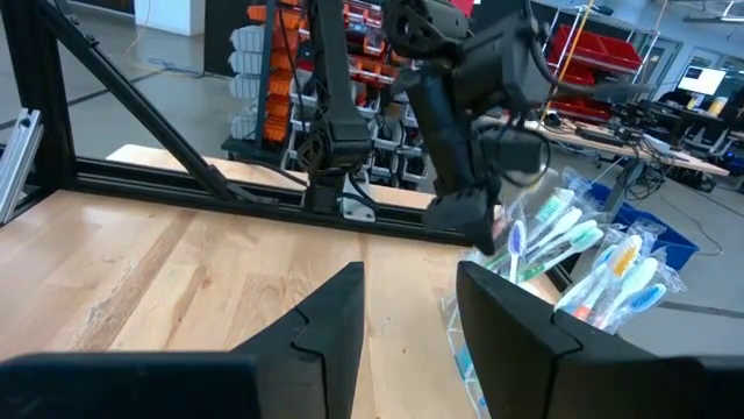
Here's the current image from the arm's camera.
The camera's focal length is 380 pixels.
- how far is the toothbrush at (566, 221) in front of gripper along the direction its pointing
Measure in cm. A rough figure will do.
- 23 cm
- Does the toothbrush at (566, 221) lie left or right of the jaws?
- Right
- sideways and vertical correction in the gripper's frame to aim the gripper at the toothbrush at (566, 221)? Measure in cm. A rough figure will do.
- 17 cm to the right / 8 cm down
